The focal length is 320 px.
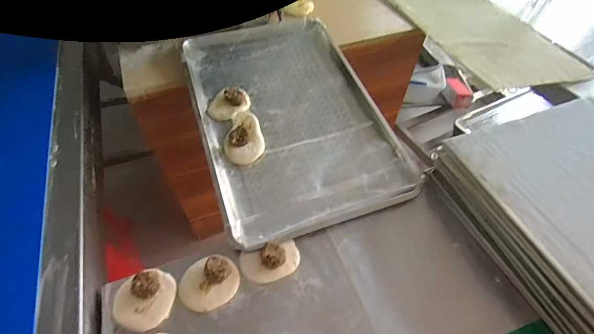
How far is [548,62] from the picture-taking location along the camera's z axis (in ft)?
2.979

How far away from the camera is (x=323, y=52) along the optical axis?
2.815 feet

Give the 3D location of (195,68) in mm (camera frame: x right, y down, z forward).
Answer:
(-253, -245, 800)

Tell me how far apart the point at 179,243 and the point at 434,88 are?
1.509m

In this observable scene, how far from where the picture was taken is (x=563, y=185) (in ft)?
1.849

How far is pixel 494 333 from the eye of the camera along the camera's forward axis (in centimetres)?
48.4

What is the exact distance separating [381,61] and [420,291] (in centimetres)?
77.1

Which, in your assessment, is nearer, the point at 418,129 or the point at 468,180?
the point at 468,180

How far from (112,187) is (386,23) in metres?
1.291

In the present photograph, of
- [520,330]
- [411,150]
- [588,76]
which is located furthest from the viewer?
[411,150]

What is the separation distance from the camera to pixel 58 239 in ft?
1.727

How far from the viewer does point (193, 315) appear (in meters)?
0.492

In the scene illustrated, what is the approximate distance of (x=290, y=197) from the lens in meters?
0.632

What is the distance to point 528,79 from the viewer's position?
3.021ft

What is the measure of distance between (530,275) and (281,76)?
0.648m

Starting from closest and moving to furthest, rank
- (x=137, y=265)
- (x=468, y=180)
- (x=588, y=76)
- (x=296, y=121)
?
(x=468, y=180) < (x=296, y=121) < (x=588, y=76) < (x=137, y=265)

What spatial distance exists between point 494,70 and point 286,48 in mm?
671

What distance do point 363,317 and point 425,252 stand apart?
0.571 ft

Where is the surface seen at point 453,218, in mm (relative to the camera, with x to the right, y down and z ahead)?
(299, 98, 614)

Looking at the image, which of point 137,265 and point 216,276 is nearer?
point 216,276

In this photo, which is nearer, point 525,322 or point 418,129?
point 525,322

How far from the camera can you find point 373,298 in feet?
1.721

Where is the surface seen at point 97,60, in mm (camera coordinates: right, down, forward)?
(-705, -378, 1136)
